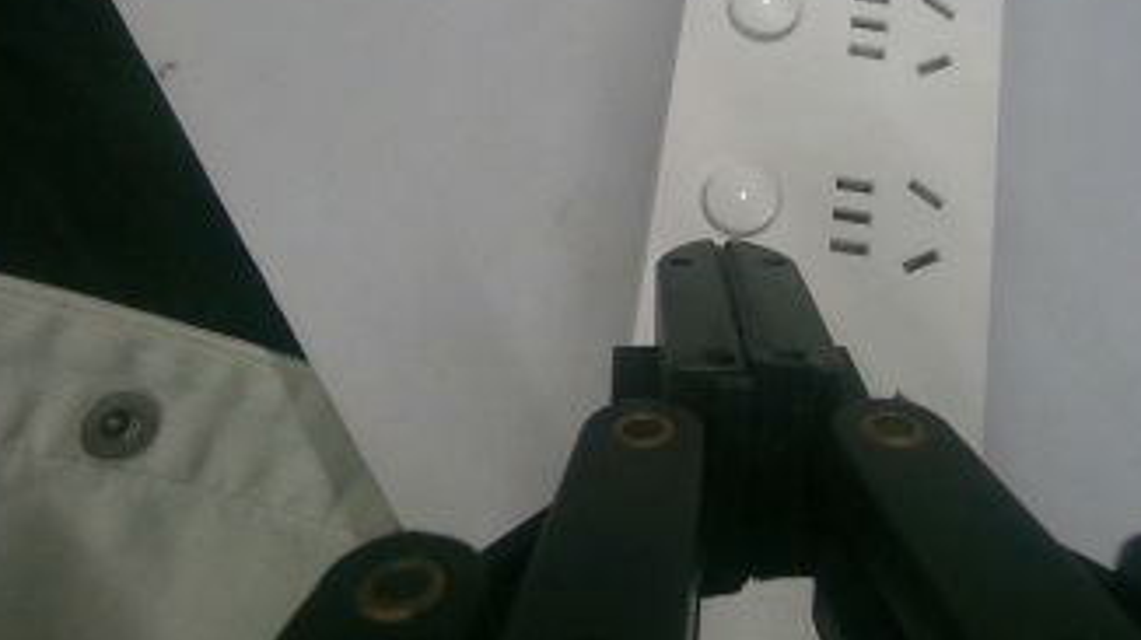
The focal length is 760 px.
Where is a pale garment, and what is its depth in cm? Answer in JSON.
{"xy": [89, 428], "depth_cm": 18.2}
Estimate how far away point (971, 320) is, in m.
0.144
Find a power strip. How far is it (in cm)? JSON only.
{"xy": [873, 99], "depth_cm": 15.4}
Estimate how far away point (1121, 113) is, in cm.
19.1
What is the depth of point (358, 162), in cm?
17.9
